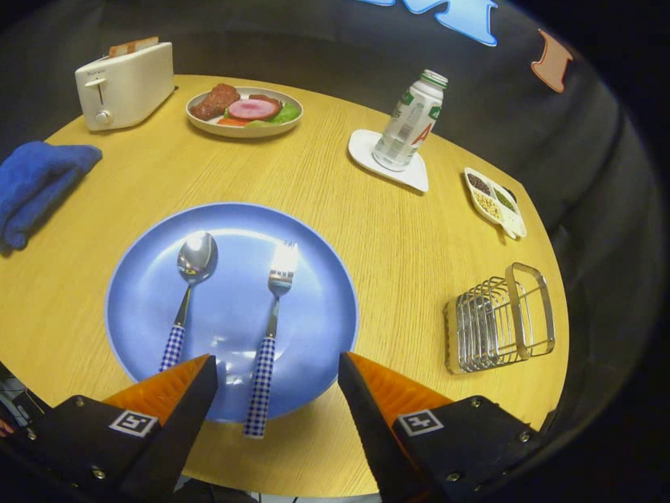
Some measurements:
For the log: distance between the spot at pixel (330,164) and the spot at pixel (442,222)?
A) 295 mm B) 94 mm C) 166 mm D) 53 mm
C
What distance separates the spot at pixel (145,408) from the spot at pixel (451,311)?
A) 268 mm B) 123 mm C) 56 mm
A
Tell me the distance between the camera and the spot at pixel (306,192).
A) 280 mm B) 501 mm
A
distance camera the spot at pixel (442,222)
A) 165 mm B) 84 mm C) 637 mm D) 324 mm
D
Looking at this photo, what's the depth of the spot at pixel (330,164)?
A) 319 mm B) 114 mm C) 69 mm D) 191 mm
A
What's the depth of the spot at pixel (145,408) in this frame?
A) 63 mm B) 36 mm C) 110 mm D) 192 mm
A
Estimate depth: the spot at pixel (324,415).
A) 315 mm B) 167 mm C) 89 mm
B
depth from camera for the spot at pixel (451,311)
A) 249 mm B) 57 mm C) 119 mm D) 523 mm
A
